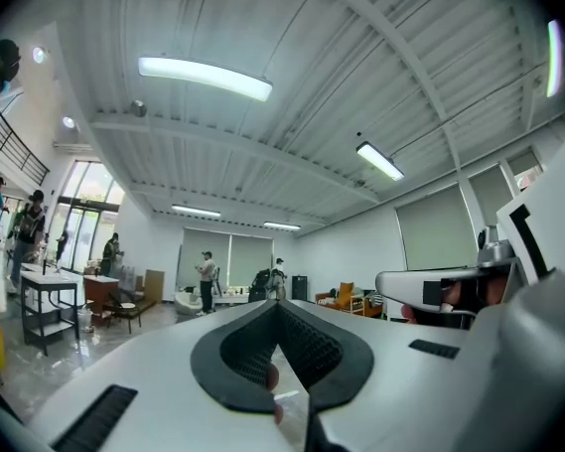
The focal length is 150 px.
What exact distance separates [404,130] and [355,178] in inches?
42.49

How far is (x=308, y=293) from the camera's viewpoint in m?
5.395

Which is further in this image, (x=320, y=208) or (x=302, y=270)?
(x=302, y=270)

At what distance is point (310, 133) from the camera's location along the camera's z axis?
1.843 meters

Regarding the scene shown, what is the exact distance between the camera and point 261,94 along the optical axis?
1.060 metres

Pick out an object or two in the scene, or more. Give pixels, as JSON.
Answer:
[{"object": "spray bottle", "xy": [271, 376]}]

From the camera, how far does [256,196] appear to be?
3.576 metres

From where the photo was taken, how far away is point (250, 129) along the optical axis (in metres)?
1.769

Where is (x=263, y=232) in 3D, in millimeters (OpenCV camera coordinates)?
(-779, 289, 6140)

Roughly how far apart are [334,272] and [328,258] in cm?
51.0

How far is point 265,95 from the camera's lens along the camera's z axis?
1075 millimetres

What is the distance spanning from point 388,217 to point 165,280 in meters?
6.864

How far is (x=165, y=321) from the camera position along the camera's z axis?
93.58 inches

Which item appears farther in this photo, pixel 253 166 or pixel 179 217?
pixel 179 217

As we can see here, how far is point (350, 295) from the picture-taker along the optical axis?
338.3 centimetres

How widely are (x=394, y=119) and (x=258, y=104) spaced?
174.0cm

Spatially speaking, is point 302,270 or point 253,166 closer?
point 253,166

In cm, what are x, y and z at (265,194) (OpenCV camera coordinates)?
(-39.9, -75.6, 349.1)
